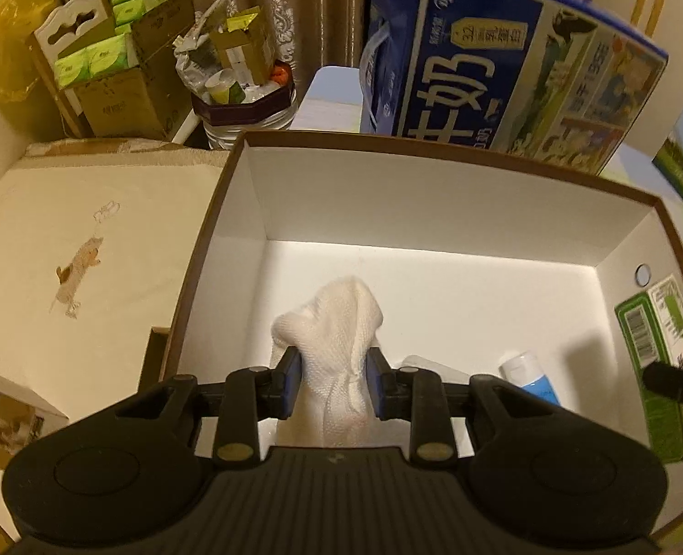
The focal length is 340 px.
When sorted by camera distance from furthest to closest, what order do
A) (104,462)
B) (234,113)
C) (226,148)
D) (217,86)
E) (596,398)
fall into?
(226,148) → (234,113) → (217,86) → (596,398) → (104,462)

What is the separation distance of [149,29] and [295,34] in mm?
766

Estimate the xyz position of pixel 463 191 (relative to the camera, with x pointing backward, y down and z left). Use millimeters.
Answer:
(-219, -59, -84)

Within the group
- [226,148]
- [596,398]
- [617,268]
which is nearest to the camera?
[596,398]

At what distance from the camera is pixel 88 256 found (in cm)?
59.8

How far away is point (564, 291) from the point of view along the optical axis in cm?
27.3

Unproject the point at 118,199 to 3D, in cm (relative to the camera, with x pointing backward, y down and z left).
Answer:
(-68.1, -18.6, 54.0)

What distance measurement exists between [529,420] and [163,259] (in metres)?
0.666

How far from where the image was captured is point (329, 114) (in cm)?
38.7

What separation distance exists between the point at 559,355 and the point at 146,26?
1.024 m

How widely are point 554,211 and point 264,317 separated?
9.49 inches

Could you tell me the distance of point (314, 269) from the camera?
0.908ft

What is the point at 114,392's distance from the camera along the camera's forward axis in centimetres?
46.1

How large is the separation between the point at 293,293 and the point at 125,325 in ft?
1.461

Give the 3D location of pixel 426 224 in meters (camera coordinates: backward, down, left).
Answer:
(-0.255, -0.040, -0.065)

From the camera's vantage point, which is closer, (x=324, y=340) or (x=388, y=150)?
(x=324, y=340)

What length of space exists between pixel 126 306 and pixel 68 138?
0.772 metres

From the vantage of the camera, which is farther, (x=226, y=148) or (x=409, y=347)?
(x=226, y=148)

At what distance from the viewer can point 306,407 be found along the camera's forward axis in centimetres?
13.0

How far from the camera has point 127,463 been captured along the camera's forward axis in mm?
50

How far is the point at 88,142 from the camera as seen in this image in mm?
774

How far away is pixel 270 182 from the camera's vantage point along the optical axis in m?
0.224
